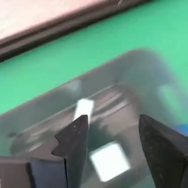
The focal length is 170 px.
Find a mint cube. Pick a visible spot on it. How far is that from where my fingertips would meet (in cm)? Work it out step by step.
Where the fingertips would meet: at (113, 125), depth ≈ 11.0 cm
Mint cube: at (109, 160), depth ≈ 17.6 cm
Ahead = object depth - fingertip depth = 17.6 - 11.0 = 6.6 cm
Right of the fingertips ≈ 0.2 cm
Down from the fingertips ≈ 4.9 cm
Total distance = √(ahead² + right² + down²) = √(6.6² + 0.2² + 4.9²) = 8.2 cm
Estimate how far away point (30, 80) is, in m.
0.226
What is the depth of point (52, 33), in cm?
22.6
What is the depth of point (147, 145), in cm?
9.2
